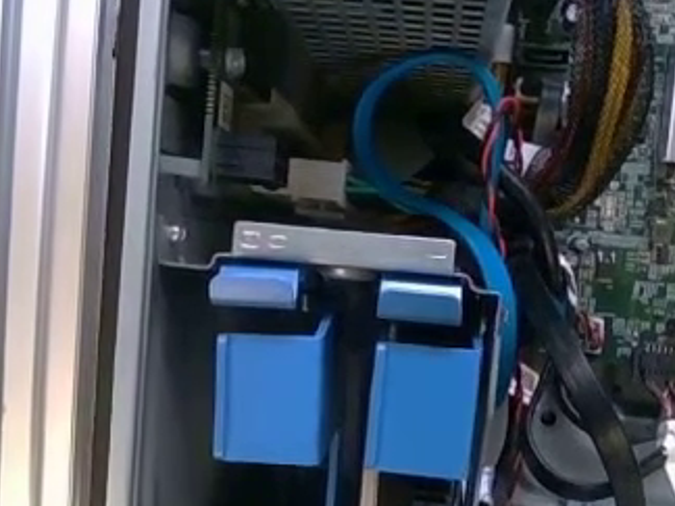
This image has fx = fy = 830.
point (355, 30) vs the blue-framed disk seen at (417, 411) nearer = blue-framed disk seen at (417, 411)
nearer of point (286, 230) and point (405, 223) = point (286, 230)
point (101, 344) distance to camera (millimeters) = 158
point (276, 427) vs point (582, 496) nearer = point (276, 427)
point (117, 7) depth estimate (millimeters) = 340
